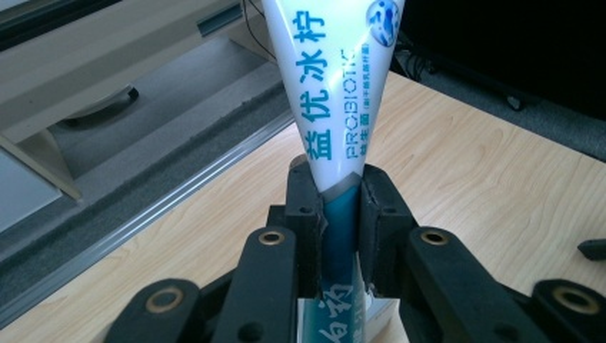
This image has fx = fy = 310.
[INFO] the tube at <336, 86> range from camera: 76 millimeters
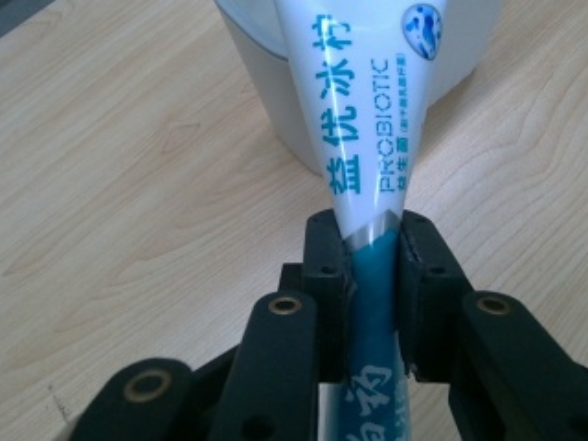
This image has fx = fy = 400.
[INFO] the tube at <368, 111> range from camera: 85 millimeters
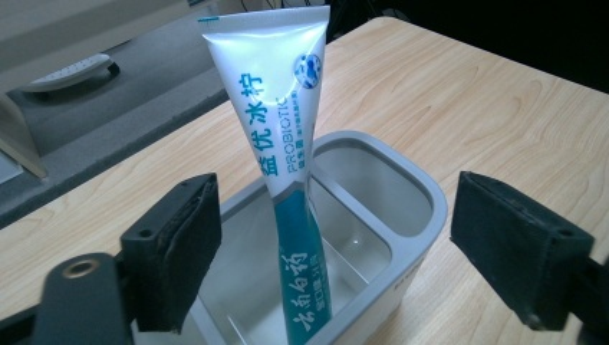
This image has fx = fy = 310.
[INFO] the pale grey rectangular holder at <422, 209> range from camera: 151 millimeters
